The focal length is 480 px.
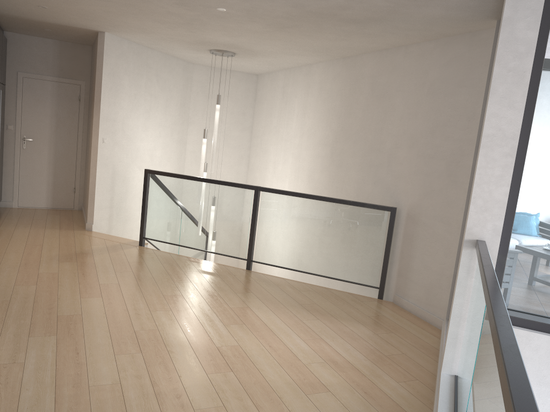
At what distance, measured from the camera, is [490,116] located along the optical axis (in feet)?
9.30

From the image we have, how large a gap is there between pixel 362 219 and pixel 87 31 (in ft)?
14.6

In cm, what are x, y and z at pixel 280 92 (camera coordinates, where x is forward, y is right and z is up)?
(792, 9, 190)

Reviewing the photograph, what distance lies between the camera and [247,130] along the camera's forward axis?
9.01 metres

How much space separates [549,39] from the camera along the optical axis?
9.30 feet

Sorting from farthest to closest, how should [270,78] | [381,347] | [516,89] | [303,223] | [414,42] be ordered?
[270,78]
[303,223]
[414,42]
[381,347]
[516,89]

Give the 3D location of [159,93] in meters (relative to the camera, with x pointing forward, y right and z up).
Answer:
(7.59, -1.84, 1.80)

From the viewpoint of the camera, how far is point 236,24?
499 centimetres

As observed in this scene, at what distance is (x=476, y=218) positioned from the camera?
115 inches

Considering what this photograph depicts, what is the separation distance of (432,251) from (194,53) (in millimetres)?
4697

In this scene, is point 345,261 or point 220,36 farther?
point 220,36

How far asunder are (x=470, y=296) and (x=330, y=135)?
3784 millimetres

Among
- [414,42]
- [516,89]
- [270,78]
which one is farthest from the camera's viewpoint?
[270,78]

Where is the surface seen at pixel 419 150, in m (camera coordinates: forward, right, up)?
(4.79, 1.46, 0.56)

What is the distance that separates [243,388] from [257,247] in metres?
2.68

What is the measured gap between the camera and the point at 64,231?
6.47 m

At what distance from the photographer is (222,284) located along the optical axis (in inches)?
196

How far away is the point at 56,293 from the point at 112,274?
0.74 m

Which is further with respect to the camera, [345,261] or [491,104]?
[345,261]

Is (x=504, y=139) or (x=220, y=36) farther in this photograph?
(x=220, y=36)

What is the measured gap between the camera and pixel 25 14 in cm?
572

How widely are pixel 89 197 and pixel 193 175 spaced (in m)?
2.41

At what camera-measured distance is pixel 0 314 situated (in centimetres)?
366
